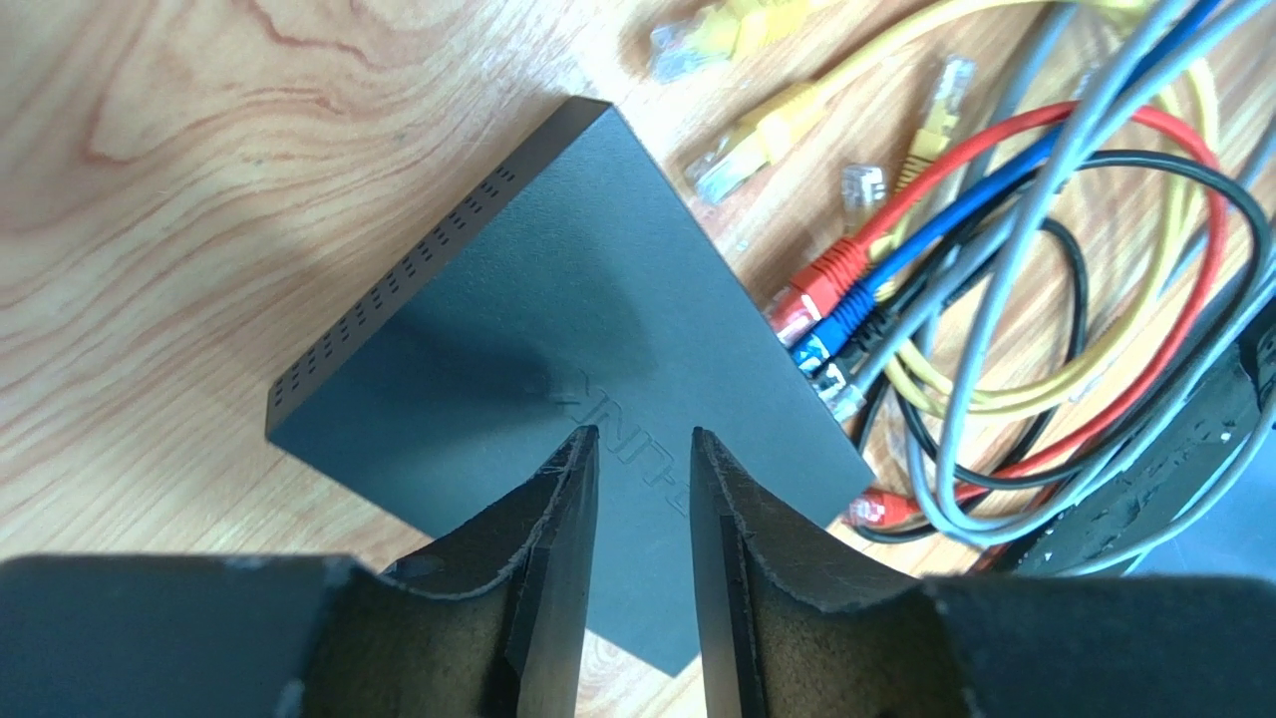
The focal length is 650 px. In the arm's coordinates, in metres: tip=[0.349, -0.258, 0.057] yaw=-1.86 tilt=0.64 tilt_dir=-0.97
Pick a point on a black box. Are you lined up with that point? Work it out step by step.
Black box: pixel (582, 320)
Where the gripper would land if lowered vertically: (611, 411)
Error right in the image ~ -0.008 m
Error up in the image ~ 0.027 m
Image right, in the arm's axes = (cos(yaw), sin(yaw)) = (cos(-1.86), sin(-1.86)) = (-0.285, -0.958)
Image up, in the arm's axes = (-sin(yaw), cos(yaw)) = (0.958, -0.285)
Move = error right * image right + error up * image up = -0.008 * (-0.285, -0.958) + 0.027 * (0.958, -0.285) = (0.028, 0.000) m
Target = tip + move = (0.349, -0.258) + (0.028, 0.000) = (0.377, -0.258) m
Distance to move = sqrt(0.028**2 + 0.000**2) = 0.028 m
Lined up (within 0.02 m)? 0.028 >= 0.02, so no
